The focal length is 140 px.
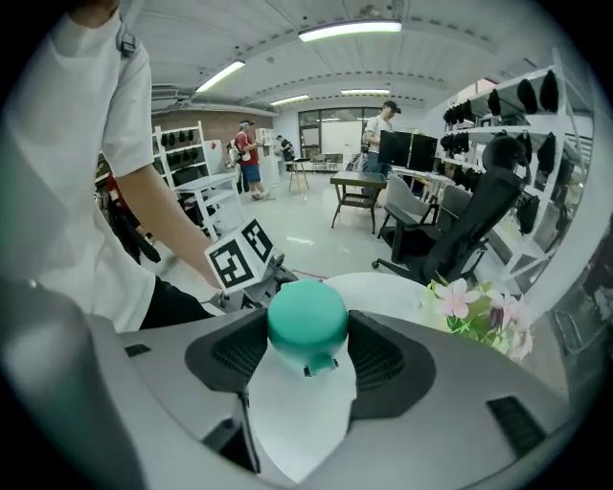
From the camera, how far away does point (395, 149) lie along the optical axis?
5.343ft

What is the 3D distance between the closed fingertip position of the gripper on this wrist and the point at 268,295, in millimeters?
101

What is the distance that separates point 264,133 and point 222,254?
22.503ft

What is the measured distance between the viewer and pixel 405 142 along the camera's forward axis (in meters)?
1.505

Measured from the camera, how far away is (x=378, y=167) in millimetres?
1950

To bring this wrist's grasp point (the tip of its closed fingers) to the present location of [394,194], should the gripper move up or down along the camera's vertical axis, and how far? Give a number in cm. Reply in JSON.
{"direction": "up", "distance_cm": 45.1}

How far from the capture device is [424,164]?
5.050 ft

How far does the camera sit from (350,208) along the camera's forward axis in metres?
2.476

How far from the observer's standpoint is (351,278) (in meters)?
0.397

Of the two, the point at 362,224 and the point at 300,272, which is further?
the point at 362,224

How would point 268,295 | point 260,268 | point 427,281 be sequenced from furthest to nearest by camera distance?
1. point 427,281
2. point 268,295
3. point 260,268

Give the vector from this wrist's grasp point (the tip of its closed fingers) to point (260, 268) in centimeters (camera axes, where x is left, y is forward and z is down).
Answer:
(4.8, 5.5, -2.0)

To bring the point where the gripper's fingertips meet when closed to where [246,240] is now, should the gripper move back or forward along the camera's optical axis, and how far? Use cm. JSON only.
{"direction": "forward", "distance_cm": 5.6}

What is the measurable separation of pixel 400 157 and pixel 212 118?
5.288 m

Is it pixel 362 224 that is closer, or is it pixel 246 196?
pixel 362 224

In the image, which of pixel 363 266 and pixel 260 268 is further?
pixel 363 266

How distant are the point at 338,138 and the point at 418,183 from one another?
471.4cm

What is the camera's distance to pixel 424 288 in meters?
0.325

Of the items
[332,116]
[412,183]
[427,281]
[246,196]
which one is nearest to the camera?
[427,281]

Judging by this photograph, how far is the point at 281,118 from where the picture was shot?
528.8cm

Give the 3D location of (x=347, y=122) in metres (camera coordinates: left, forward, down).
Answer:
(-1.533, 4.652, -4.625)

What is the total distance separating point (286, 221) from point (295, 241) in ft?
1.897

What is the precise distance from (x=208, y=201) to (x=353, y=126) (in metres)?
5.852

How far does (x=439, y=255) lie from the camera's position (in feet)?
1.789

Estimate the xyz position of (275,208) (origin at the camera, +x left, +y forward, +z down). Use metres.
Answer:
(0.630, 2.738, -0.623)

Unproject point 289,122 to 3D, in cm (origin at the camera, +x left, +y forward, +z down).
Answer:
(79.0, 526.7, -514.5)

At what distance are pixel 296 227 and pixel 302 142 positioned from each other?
5432 mm
